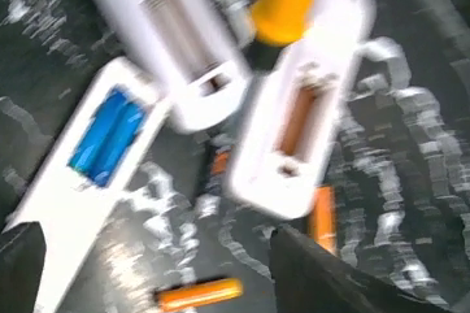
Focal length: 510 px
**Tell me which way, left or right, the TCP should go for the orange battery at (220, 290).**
Right

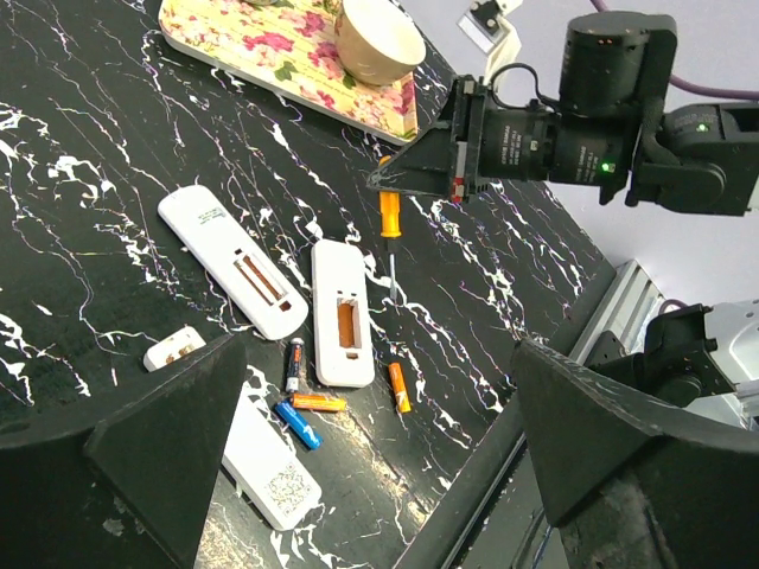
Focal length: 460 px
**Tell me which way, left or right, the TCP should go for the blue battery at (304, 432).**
Left

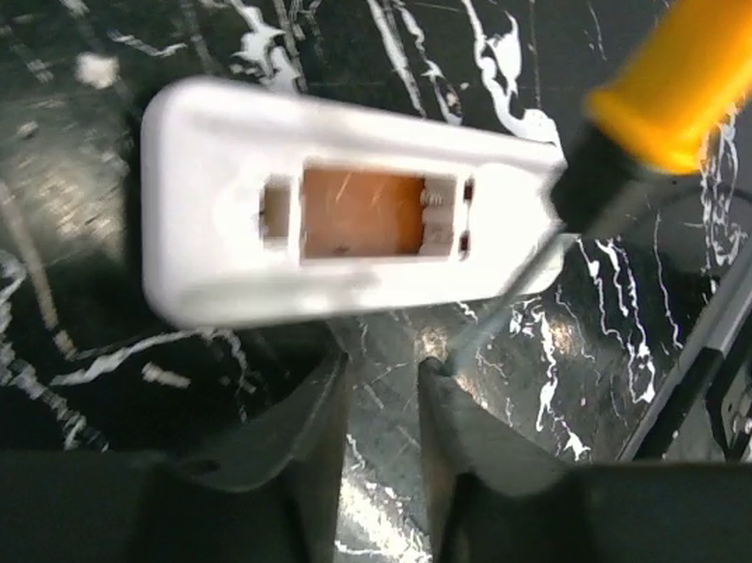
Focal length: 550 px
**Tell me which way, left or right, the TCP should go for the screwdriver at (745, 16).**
Right

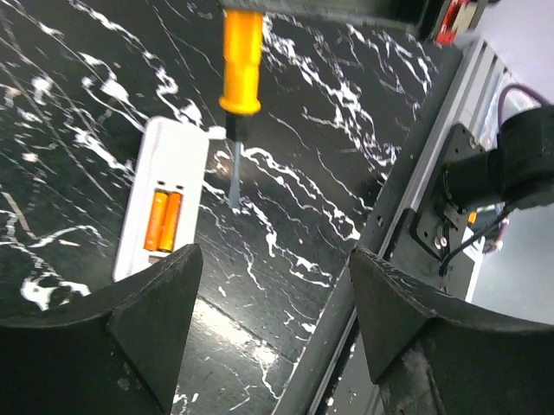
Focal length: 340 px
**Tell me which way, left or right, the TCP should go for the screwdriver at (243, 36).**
Left

